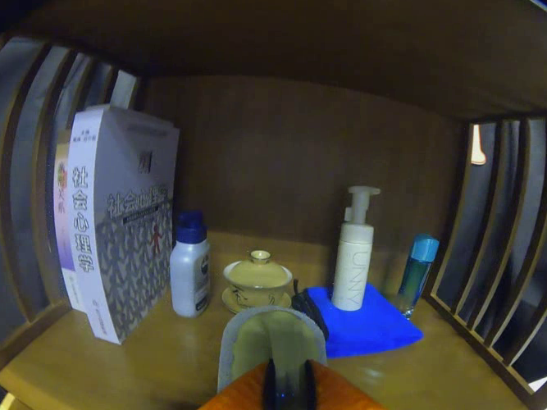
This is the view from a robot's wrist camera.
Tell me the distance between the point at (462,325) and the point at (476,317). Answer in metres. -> Somewhere around 0.030 metres.
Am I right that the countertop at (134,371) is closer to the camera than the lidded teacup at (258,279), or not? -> Yep.
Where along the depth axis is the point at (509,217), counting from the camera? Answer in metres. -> Around 0.235 metres.
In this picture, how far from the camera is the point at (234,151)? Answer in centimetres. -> Close to 37.5 centimetres.
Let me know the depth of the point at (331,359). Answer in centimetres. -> Depth: 22.5 centimetres.
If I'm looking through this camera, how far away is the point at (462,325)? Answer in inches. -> The depth is 10.6 inches.
